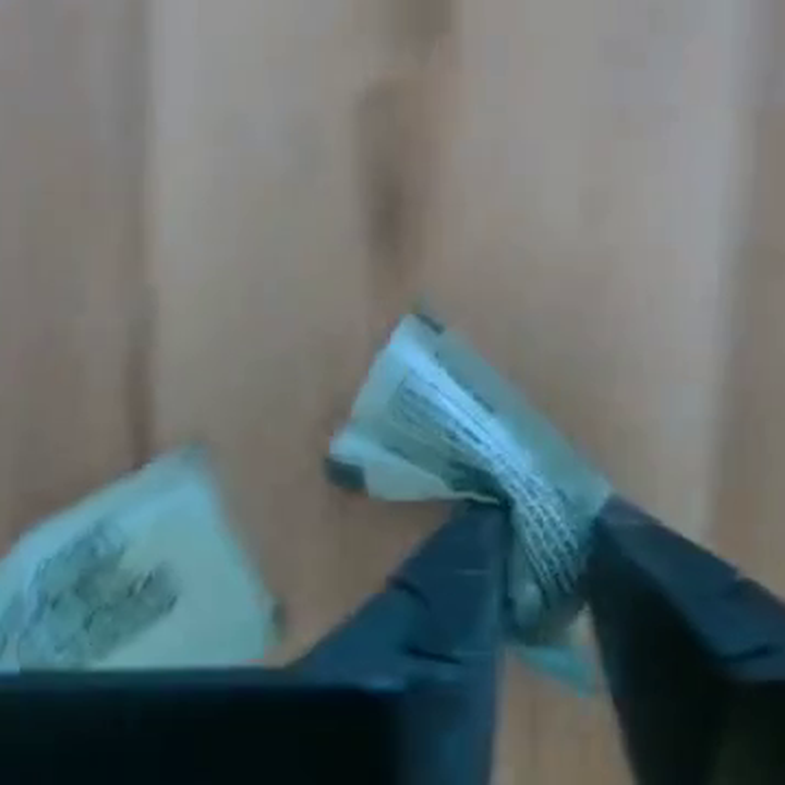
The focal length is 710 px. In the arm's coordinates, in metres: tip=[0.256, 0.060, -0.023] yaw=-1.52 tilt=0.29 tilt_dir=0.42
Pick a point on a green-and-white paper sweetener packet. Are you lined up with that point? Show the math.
Green-and-white paper sweetener packet: pixel (445, 437)
Going straight down, the gripper lands at: (551, 516)
Offset right in the picture ≈ -0.013 m
Offset up in the picture ≈ 0.015 m
Picture right, in the arm's axes = (cos(yaw), sin(yaw)) = (cos(-1.52), sin(-1.52)) = (0.051, -0.999)
Picture up, in the arm's axes = (-sin(yaw), cos(yaw)) = (0.999, 0.051)
Move = offset right × picture right + offset up × picture up = -0.013 × (0.051, -0.999) + 0.015 × (0.999, 0.051) = (0.014, 0.014) m
Goal = tip + move = (0.256, 0.060) + (0.014, 0.014) = (0.270, 0.074) m
Distance to move = √(0.014² + 0.014²) = 0.01980 m
Lined up (within 0.02 m)? 0.01980 < 0.02, so yes
